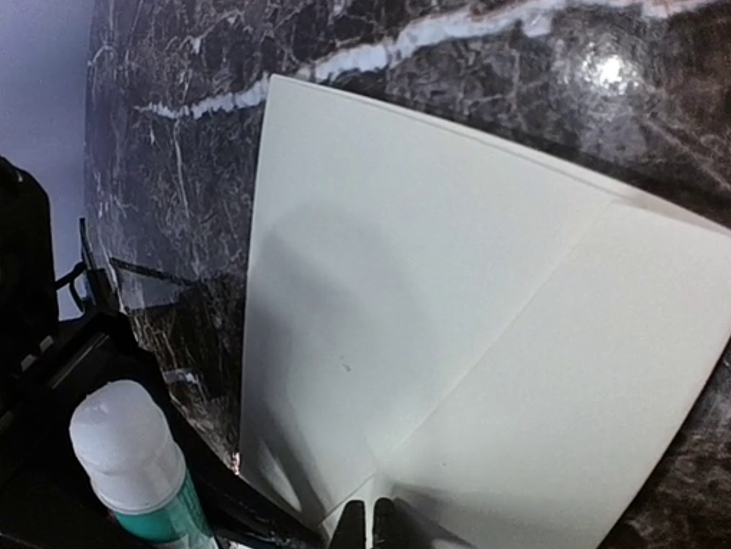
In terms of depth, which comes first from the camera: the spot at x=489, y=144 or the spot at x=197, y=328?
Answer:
The spot at x=489, y=144.
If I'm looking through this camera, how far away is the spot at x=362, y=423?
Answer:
4.0 in.
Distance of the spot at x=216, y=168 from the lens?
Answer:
6.0 in.
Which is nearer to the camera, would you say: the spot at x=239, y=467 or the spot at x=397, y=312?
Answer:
The spot at x=397, y=312.
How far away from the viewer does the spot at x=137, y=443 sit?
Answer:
3.3 in.
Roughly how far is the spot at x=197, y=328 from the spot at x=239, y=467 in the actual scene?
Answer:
2.2 in.
